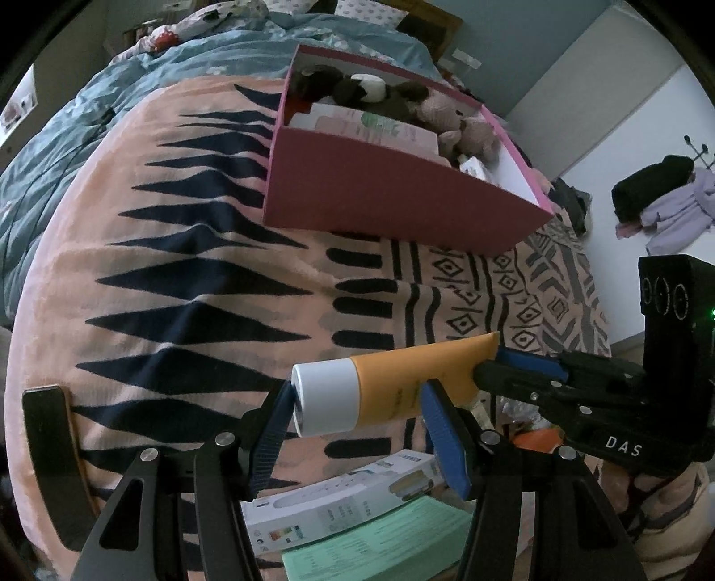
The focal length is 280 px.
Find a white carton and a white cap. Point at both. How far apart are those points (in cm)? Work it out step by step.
White carton: pixel (304, 515), depth ≈ 12.7 cm
White cap: pixel (326, 386), depth ≈ 10.7 cm
Gap across the image ≈ 9.0 cm
Depth gap = 12.7 - 10.7 = 2.0 cm
Distance = sqrt(gap across the image^2 + depth gap^2) = sqrt(9.0^2 + 2.0^2) = 9.2 cm
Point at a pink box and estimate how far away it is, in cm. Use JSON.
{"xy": [329, 182], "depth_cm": 19.0}
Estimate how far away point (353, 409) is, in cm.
11.1
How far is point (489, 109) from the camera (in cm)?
163.5
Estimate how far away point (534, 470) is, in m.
0.06
